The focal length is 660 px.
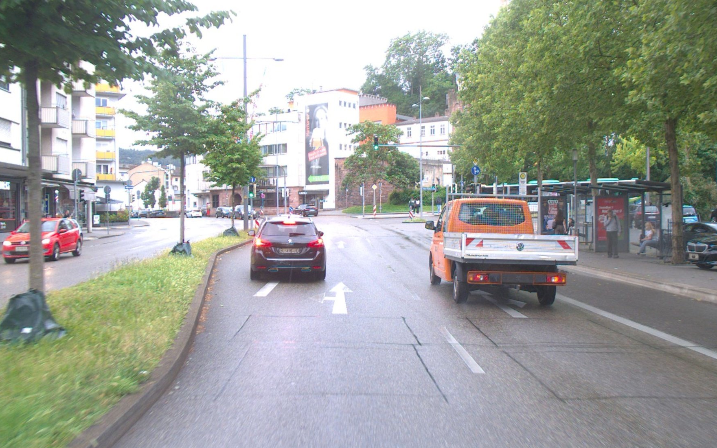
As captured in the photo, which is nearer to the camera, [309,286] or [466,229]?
[466,229]

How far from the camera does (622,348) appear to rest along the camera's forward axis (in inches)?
320

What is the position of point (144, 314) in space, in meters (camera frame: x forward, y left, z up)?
(9.10, 2.94, -1.19)

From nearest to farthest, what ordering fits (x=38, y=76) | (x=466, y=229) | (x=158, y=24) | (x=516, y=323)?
(x=38, y=76)
(x=158, y=24)
(x=516, y=323)
(x=466, y=229)

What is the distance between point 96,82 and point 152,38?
85cm

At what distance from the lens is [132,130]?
18.1m

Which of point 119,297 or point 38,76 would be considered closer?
point 38,76

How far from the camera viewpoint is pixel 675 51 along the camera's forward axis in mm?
14038

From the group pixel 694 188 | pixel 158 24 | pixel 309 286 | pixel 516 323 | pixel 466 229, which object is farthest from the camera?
pixel 694 188

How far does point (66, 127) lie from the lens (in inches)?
1666

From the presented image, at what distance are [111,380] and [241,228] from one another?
109 ft

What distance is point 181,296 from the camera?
10599mm

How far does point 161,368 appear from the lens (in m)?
6.12

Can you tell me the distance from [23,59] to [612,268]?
16427 millimetres

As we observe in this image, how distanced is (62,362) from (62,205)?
43.0 meters

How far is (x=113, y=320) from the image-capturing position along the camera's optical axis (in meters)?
8.14

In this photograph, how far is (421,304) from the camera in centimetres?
1164

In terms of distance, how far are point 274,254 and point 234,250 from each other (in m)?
13.6

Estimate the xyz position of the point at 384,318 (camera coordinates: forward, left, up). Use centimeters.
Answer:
(1007, -40, -138)

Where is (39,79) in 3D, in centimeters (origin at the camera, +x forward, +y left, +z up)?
(687, 331, 143)

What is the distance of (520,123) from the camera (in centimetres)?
2701

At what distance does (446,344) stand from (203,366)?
3043 millimetres
